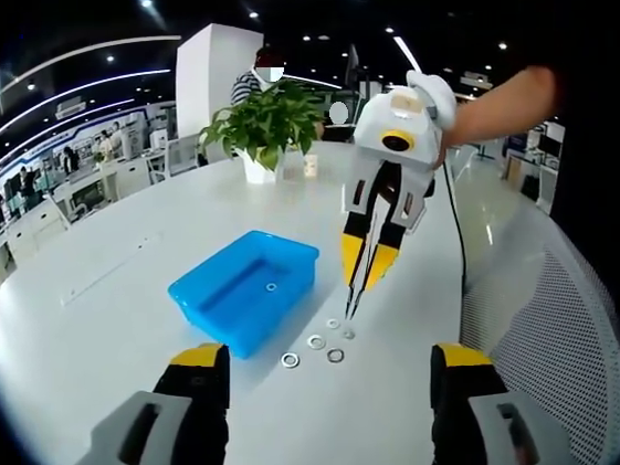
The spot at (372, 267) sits 0.208 m from the camera.
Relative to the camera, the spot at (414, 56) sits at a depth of 3.409 m.
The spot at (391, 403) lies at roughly 0.164 m from the camera.
